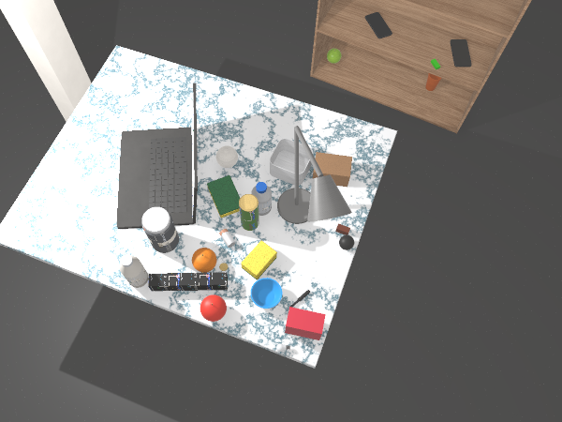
Depth estimate for the box located at (187, 281), please.

about 1.40 m

Can you measure the box located at (187, 281) to the spot at (301, 162)?

about 0.51 m

How far from the camera would you say the jar located at (160, 230) is?

about 1.36 m

So how far away from us is the spot at (180, 186) in this picture?

about 1.57 m

Estimate how far from the lens the spot at (301, 162) is.

about 1.63 m

Give me the depth of the sponge located at (258, 260).

about 1.44 m

Measure the sponge located at (258, 260) to the jar located at (160, 230), straight line.

about 0.28 m

Of the spot at (288, 221) and the spot at (376, 8), which sits deeper in the scene?

the spot at (376, 8)

